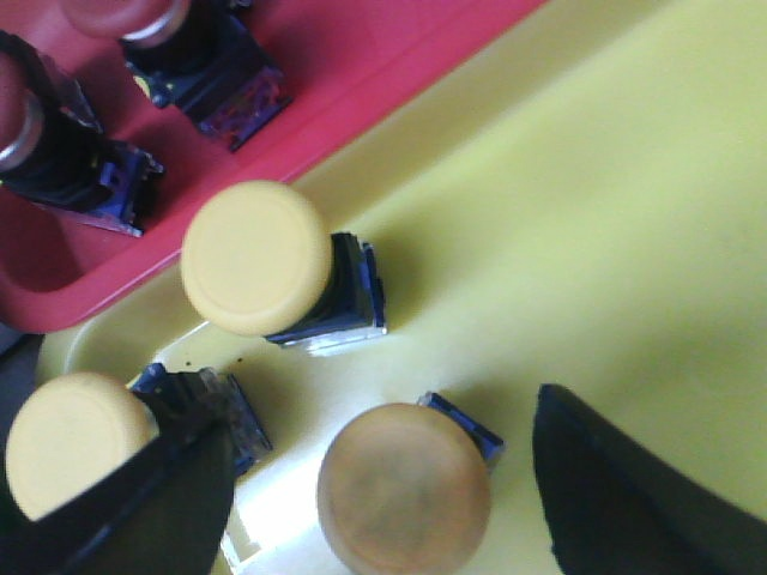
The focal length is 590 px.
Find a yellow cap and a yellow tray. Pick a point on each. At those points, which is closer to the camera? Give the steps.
Yellow cap: pixel (257, 252), depth ≈ 14.1 cm
Yellow tray: pixel (560, 209), depth ≈ 20.5 cm
Comparison: 14.1 < 20.5
Closer: yellow cap
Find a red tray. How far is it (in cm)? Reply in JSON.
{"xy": [355, 59], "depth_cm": 23.1}
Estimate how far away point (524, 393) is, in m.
0.195
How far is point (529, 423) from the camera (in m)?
0.193
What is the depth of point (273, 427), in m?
0.211
